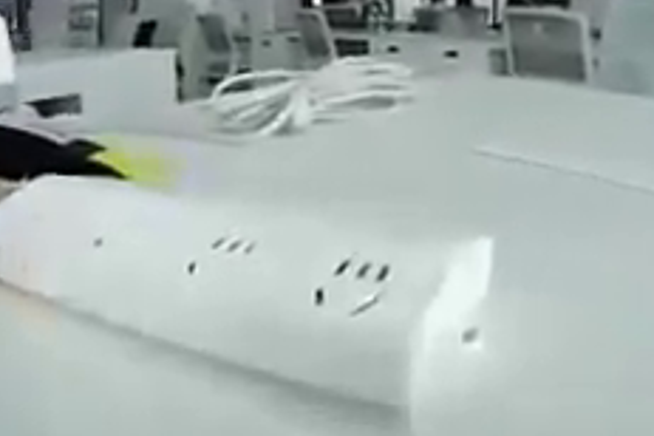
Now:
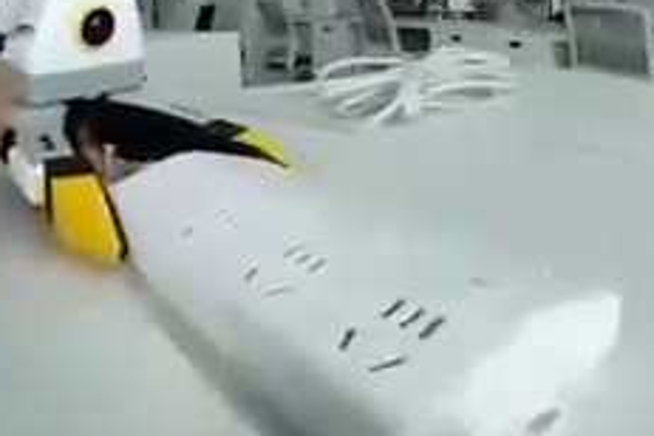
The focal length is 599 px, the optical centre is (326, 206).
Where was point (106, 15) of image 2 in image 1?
out of view
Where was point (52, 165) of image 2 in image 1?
out of view
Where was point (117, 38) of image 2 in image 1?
out of view
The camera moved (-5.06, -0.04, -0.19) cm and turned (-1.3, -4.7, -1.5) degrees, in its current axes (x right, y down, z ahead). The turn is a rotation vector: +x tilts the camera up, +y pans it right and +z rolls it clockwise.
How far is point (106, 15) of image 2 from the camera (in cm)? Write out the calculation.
Match in image 1: out of view, so can't triangulate
Estimated depth ~ 30.4 cm
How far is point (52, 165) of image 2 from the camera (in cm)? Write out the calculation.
Match in image 1: out of view, so can't triangulate
Estimated depth ~ 27.1 cm
